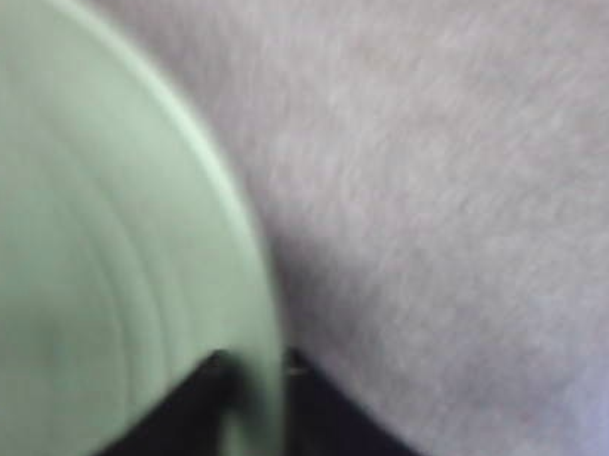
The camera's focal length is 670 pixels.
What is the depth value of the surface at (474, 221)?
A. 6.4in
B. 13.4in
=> A
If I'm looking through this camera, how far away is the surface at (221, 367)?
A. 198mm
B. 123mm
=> B
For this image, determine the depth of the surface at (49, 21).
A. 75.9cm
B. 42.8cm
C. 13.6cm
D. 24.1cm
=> C
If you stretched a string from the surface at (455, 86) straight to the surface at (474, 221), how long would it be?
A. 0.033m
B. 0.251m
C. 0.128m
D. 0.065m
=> A
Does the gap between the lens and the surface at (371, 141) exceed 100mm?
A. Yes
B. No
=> A
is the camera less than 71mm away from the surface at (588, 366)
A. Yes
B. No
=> B
